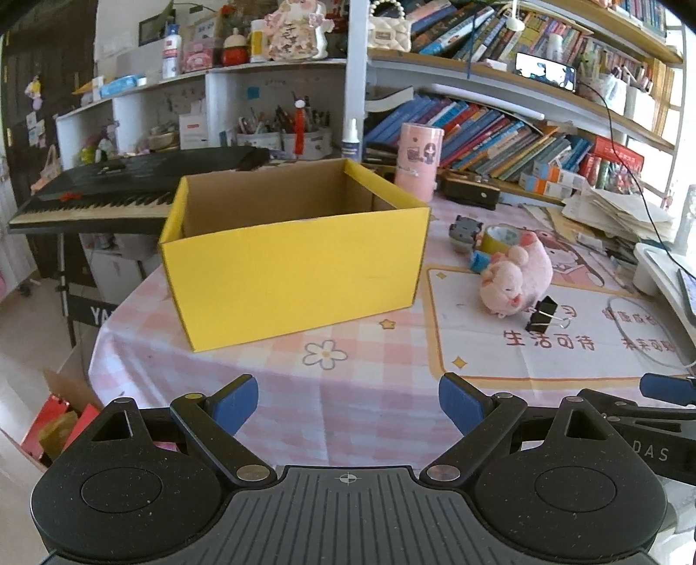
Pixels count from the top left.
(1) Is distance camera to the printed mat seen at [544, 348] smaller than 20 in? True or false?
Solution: True
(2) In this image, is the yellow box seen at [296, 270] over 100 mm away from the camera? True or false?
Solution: True
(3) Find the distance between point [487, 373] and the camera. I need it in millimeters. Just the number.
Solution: 285
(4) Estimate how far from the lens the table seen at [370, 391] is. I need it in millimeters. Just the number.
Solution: 272
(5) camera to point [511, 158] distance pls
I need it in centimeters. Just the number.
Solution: 72.8
